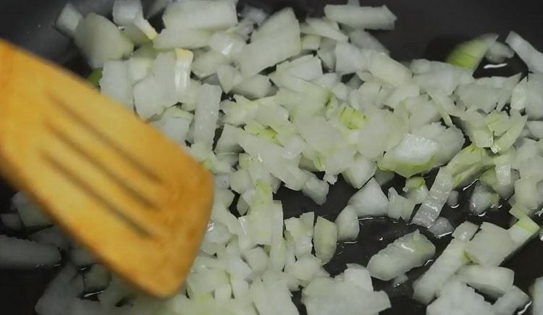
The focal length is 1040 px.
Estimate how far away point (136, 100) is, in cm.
31.8
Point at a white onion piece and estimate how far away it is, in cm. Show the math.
Location: (361, 17)
Opposite edges: (324, 11), (394, 20)
Apparent size = sqrt((394 - 324)^2 + (20 - 11)^2) = 71 px
Real size ≈ 2.3 cm
Distance from the camera = focal length * real size / apparent size = 1040 * 2.3 / 71 = 33.7 cm
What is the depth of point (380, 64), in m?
0.33
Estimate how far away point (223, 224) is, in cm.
30.0
